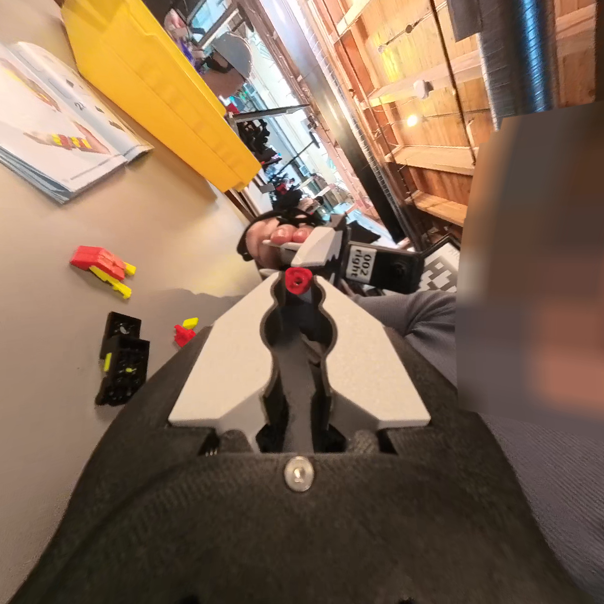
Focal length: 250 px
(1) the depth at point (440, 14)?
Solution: 2993 mm
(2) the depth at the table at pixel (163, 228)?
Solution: 252 mm
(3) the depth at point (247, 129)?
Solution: 2345 mm
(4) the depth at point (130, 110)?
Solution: 366 mm
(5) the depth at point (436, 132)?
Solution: 4498 mm
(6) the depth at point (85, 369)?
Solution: 114 mm
